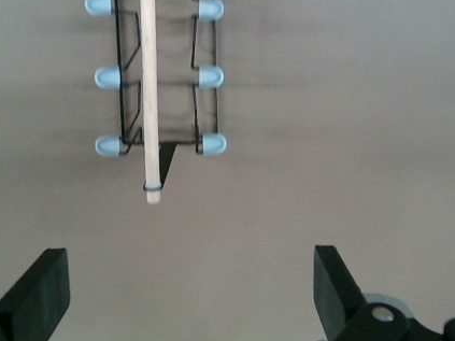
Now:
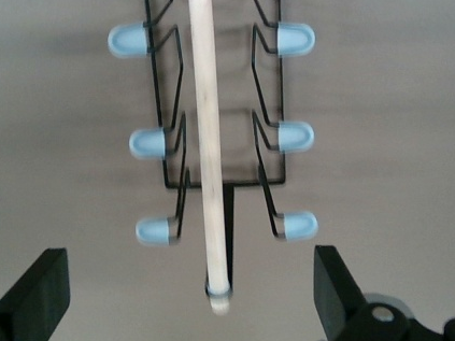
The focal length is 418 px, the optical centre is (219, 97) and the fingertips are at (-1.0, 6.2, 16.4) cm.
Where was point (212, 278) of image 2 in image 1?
[148, 176]
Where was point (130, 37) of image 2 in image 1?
[100, 1]
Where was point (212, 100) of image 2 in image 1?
[152, 43]
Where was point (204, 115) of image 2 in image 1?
[147, 52]
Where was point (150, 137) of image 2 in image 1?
[109, 73]
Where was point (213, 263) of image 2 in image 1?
[149, 164]
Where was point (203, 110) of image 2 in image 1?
[145, 50]
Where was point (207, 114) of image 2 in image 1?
[148, 52]
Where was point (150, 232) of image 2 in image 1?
[105, 147]
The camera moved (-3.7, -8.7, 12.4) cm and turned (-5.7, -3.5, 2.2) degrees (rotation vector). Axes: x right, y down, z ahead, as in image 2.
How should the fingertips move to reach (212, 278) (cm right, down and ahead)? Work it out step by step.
Match in image 1: (148, 176)
Lens distortion: small
With the camera's turn undone = (148, 176) rotated by (5.7, 3.5, -2.2) degrees = (177, 135)
Shift in y = 135 - 278 = -143 px
Pixels from centre = 135 - 97 = 38 px
Depth = (focal length * move down - pixels from centre * move ahead) / shift = (418 * (-8.7) - 38 * 12.4) / (-143) = (-3636.6 - 471.2) / (-143) = -4107.8 / (-143) = 28.7 cm
Right of the camera = (x - centre x) * depth / focal length = (212 - 219) * 28.7 / 418 = -0.5 cm
Down from the camera = (y - centre y) * depth / focal length = (278 - 97) * 28.7 / 418 = 12.4 cm
Offset = (right, down, depth) - fingertips = (-0.5, 12.4, 28.7) - (-1.0, 6.2, 16.4) = (0.5, 6.2, 12.3) cm
Between the fingers? no
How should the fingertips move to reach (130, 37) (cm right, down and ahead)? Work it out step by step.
Match in image 1: (100, 1)
Lens distortion: small
With the camera's turn undone = (100, 1) rotated by (5.7, 3.5, -2.2) degrees = (120, -38)
Shift in y = -38 - 37 = -75 px
Pixels from centre = -38 - 97 = -135 px
Depth = (focal length * move down - pixels from centre * move ahead) / shift = (418 * (-8.7) - (-135) * 12.4) / (-75) = (-3636.6 - (-1674)) / (-75) = -1962.6 / (-75) = 26.2 cm
Right of the camera = (x - centre x) * depth / focal length = (130 - 219) * 26.2 / 418 = -5.6 cm
Down from the camera = (y - centre y) * depth / focal length = (37 - 97) * 26.2 / 418 = -3.8 cm
Offset = (right, down, depth) - fingertips = (-5.6, -3.8, 26.2) - (-1.0, 6.2, 16.4) = (-4.6, -10.0, 9.8) cm
Between the fingers? no
